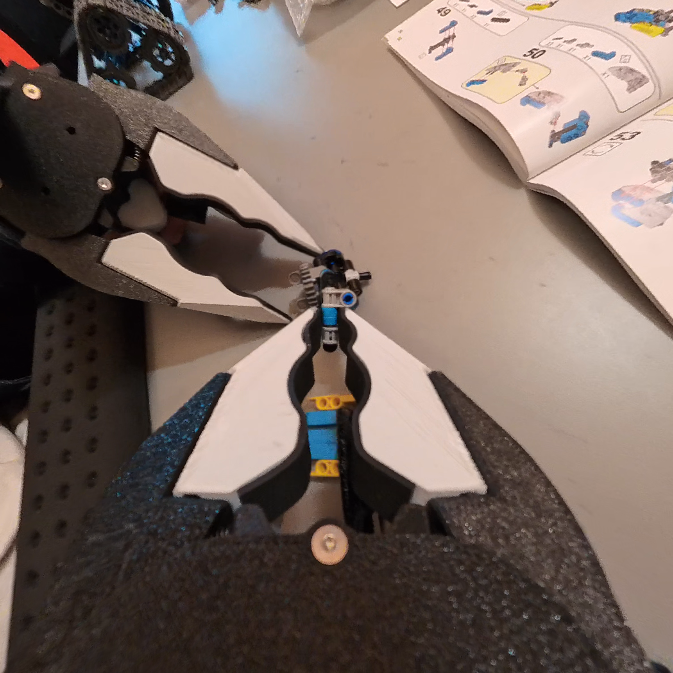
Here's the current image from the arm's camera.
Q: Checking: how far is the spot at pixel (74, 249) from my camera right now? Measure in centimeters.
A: 15.6 cm
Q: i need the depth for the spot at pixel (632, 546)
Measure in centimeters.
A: 11.9 cm
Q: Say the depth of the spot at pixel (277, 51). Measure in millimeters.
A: 305 mm
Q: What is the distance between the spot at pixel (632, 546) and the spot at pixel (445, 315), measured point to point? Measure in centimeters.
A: 11.8 cm
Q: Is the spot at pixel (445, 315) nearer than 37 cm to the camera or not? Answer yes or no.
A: yes
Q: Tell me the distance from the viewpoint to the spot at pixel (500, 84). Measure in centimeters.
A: 18.5 cm
